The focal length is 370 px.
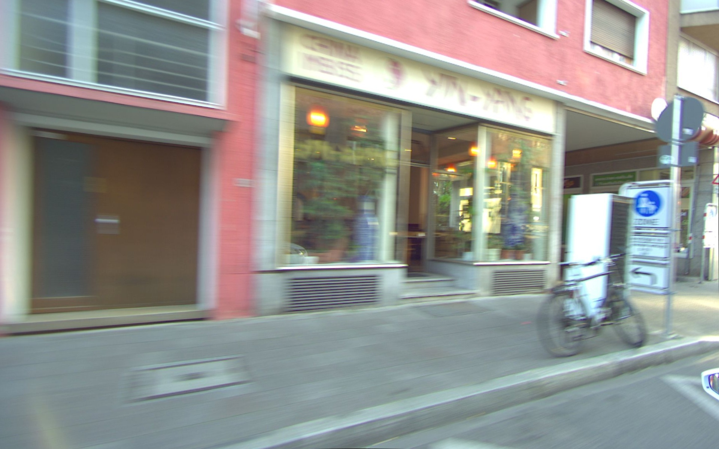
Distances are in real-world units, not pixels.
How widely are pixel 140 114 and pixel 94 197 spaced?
1.15 m

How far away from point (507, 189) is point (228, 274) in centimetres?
557

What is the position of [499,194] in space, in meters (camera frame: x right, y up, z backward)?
(2.88, 0.67, -7.74)

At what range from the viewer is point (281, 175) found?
5140 millimetres

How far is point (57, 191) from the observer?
13.8 ft

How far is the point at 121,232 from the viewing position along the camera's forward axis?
14.7ft

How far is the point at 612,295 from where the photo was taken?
4.59 meters

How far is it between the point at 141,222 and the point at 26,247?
1.13 meters

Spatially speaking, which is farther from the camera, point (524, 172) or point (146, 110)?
point (524, 172)

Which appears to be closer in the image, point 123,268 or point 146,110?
point 146,110

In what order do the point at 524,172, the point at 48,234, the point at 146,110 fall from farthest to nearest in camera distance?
the point at 524,172 > the point at 48,234 > the point at 146,110

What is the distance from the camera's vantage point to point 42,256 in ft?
13.8

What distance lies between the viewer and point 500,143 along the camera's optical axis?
858 centimetres

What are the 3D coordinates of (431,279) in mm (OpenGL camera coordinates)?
(1290, -934, -6887)

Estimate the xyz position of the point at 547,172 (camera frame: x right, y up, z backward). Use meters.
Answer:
(3.85, 1.10, -7.68)

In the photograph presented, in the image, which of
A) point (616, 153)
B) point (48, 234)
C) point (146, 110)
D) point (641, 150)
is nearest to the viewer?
point (146, 110)

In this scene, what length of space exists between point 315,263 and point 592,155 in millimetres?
13232

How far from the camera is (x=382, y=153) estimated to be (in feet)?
19.2

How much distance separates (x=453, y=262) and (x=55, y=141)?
6.28m

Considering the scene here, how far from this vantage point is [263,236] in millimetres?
5000

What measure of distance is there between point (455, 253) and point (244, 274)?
182 inches

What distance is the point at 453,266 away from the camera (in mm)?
7111
